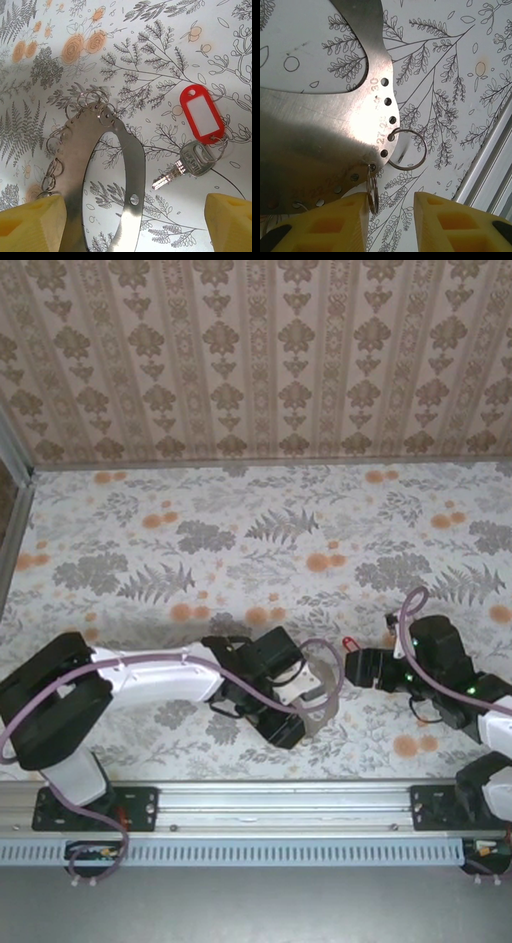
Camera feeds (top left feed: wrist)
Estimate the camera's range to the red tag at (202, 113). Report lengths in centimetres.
~15.2 centimetres
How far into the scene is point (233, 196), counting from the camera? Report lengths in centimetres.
~13.2 centimetres
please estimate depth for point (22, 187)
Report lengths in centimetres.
~27.0 centimetres
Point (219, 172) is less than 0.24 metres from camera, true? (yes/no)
yes
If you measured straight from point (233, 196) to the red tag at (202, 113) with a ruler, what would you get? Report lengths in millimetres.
~61 millimetres
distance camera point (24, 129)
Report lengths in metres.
~0.295 metres
